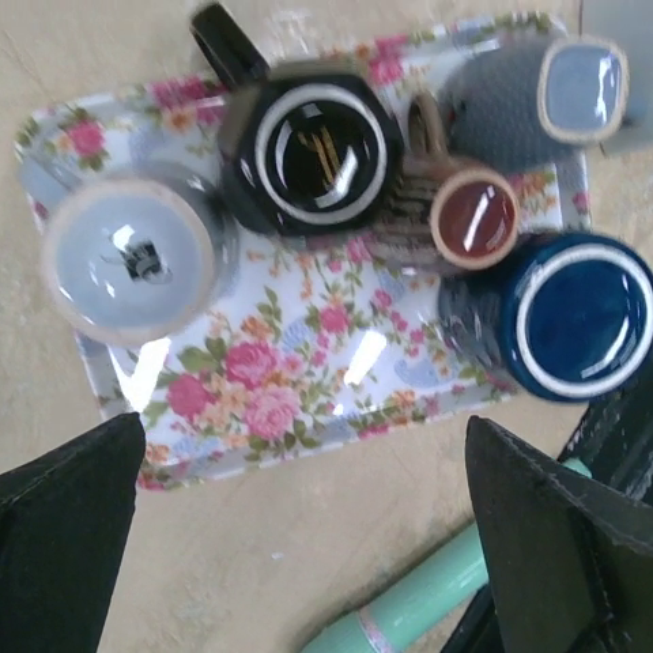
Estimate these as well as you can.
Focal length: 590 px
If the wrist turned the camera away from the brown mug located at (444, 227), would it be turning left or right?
left
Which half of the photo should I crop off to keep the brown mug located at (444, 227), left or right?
left
